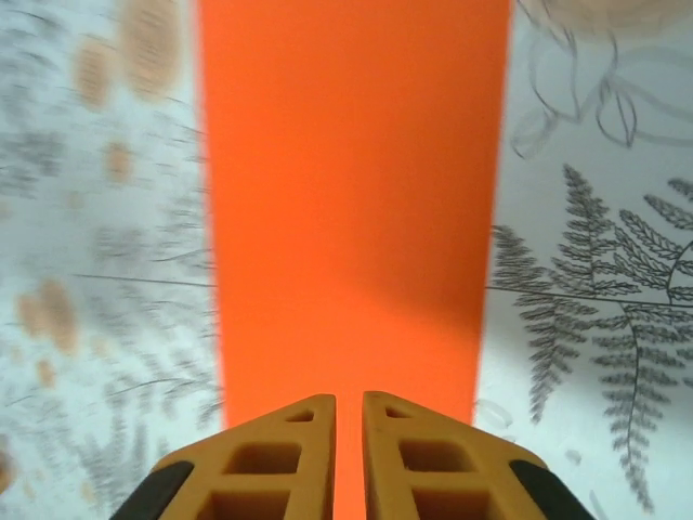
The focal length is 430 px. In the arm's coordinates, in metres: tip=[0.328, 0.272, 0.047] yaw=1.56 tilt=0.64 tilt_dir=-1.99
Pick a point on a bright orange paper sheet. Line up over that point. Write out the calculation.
Bright orange paper sheet: at (354, 111)
Spot straight below the gripper: (416, 359)
Offset right in the picture ~ -0.019 m
Offset up in the picture ~ 0.068 m
Picture right, in the arm's axes = (cos(yaw), sin(yaw)) = (cos(1.56), sin(1.56)) = (0.011, 1.000)
Picture up, in the arm's axes = (-sin(yaw), cos(yaw)) = (-1.000, 0.011)
Move = offset right * picture right + offset up * picture up = -0.019 * (0.011, 1.000) + 0.068 * (-1.000, 0.011) = (-0.068, -0.018) m
Goal = tip + move = (0.328, 0.272) + (-0.068, -0.018) = (0.260, 0.254) m
Length of the move = sqrt((-0.068)**2 + (-0.018)**2) = 0.070 m
Lined up before moving (within 0.02 m)? 0.070 >= 0.02, so no
